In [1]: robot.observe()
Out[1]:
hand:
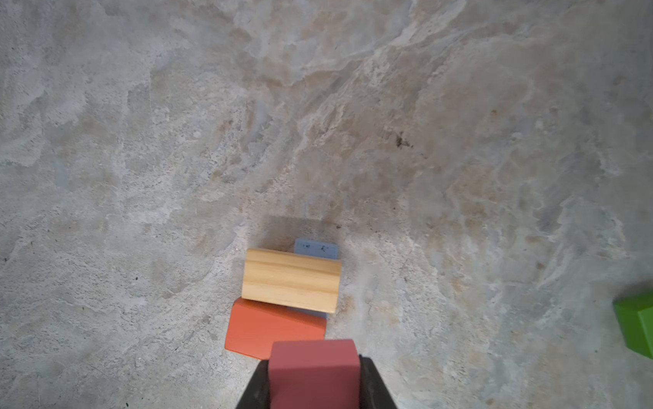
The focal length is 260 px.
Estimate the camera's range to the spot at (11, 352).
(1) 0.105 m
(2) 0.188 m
2
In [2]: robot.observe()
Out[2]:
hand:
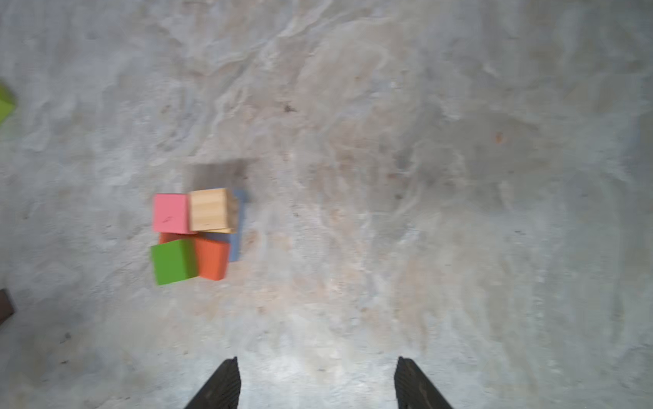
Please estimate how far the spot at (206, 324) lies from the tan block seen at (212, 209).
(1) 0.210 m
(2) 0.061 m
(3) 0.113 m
3
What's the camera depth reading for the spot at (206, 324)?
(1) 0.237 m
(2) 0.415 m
1
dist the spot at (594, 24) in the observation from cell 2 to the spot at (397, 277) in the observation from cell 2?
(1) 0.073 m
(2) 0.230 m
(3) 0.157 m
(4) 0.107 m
2
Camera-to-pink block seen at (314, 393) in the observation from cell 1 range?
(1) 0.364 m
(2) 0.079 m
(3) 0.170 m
2
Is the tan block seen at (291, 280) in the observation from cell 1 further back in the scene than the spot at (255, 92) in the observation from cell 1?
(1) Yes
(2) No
2
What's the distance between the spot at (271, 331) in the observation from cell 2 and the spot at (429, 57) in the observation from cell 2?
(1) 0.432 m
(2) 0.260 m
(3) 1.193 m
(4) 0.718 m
2
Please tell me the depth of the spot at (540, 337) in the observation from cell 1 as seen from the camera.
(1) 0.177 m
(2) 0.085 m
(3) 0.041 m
1
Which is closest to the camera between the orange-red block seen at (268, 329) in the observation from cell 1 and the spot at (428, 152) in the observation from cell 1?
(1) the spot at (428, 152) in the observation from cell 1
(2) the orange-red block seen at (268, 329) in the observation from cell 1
2
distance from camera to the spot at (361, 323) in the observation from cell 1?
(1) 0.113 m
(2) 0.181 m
2
